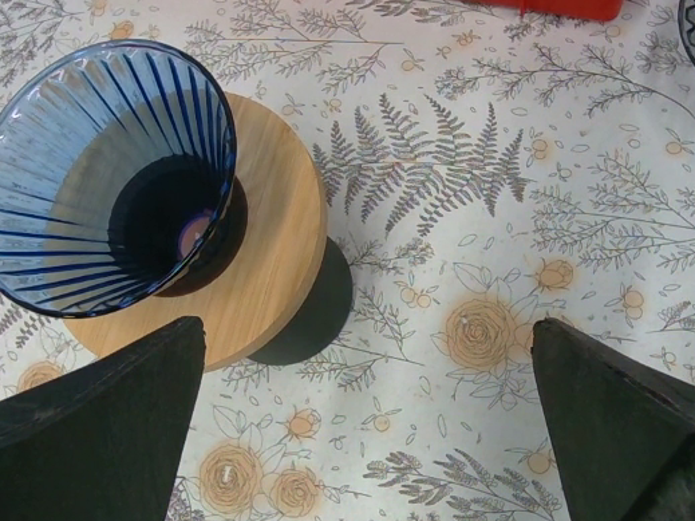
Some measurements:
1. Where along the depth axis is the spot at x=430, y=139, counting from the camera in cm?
37.6 cm
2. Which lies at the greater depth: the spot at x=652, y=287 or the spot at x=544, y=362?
The spot at x=652, y=287
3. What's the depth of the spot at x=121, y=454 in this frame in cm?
10.3 cm
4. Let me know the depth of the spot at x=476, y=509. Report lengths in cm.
31.2 cm
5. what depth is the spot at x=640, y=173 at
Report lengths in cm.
34.0 cm
